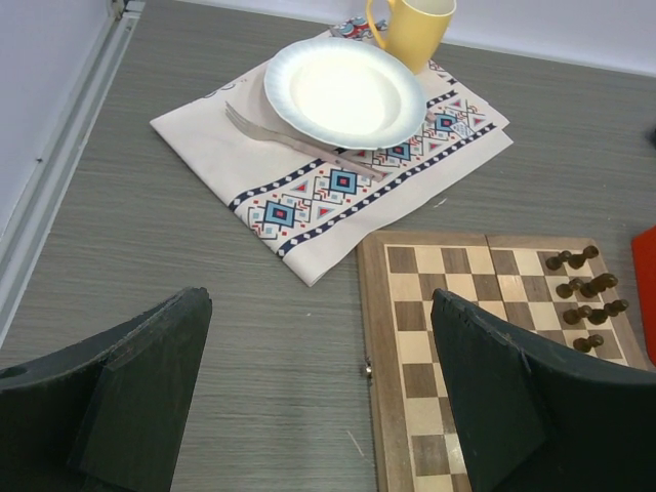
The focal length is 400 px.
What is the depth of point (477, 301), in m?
0.41
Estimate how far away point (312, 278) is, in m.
0.41
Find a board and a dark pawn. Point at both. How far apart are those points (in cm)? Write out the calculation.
Board: at (499, 272), depth ≈ 43.0 cm
Dark pawn: at (577, 260), depth ≈ 44.0 cm
Gap across the image ≈ 9.2 cm
Depth gap = 44.0 − 43.0 = 1.0 cm
Straight-line distance = √(gap across the image² + depth gap²) = √(9.2² + 1.0²) = 9.3 cm
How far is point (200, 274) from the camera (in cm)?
40.5
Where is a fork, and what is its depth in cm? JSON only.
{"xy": [256, 132], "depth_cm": 48.6}
